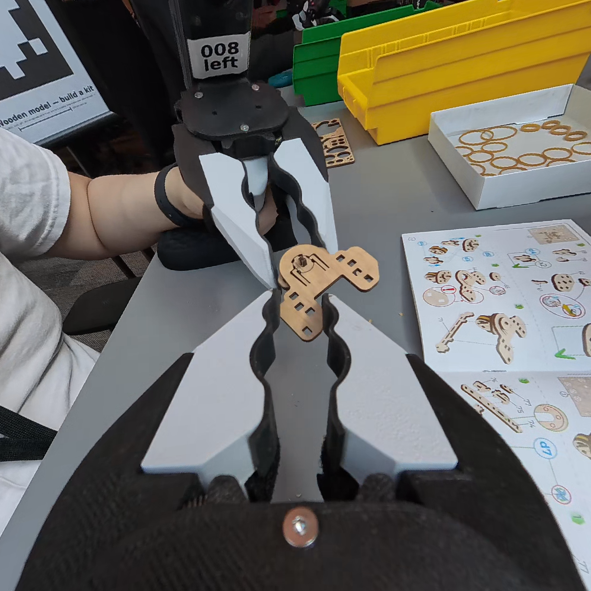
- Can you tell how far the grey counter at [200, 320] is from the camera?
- roughly 27.2 cm
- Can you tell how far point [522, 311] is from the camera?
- roughly 19.5 cm
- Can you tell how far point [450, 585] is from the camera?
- roughly 4.0 cm
